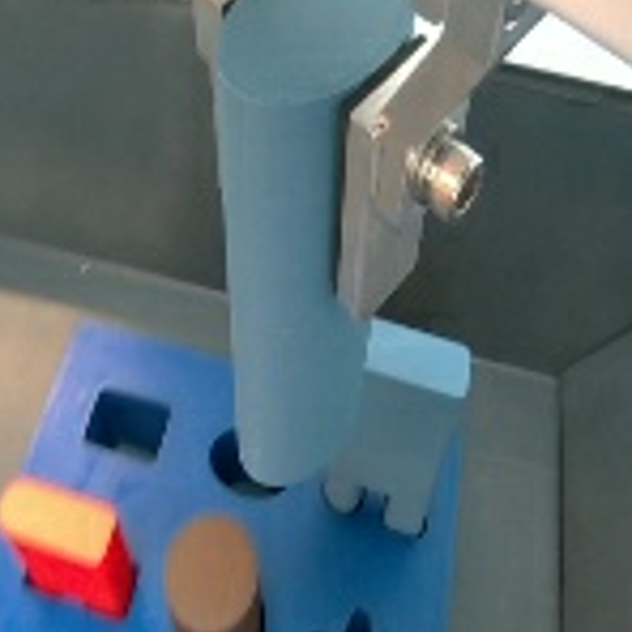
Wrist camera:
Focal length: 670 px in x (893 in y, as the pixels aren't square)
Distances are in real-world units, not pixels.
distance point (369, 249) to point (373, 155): 2 cm
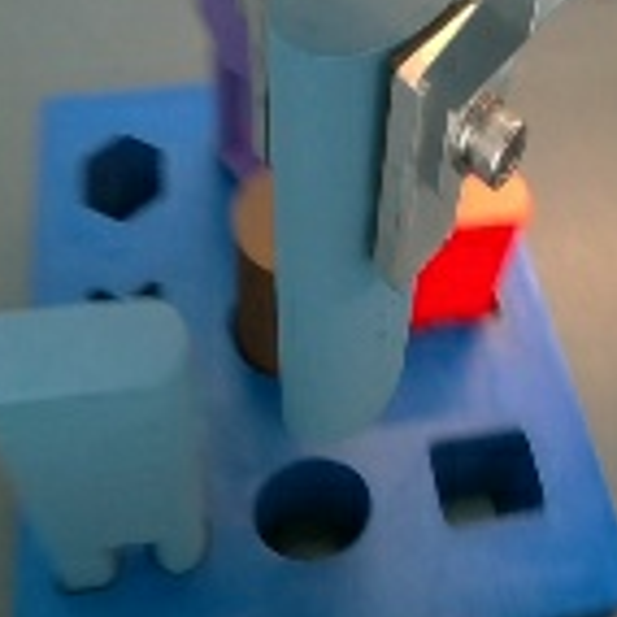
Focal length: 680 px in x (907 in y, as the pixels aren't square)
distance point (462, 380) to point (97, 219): 17 cm
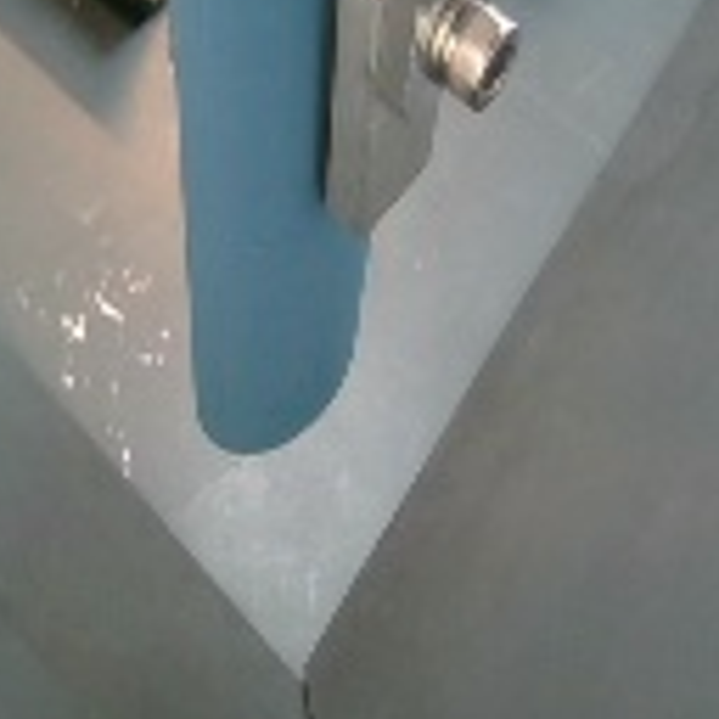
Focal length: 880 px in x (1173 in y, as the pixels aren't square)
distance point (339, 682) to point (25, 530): 11 cm
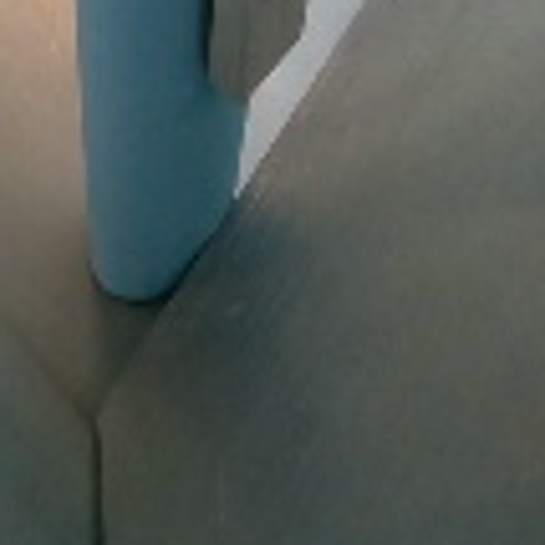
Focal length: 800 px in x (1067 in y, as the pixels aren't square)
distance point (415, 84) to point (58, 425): 10 cm
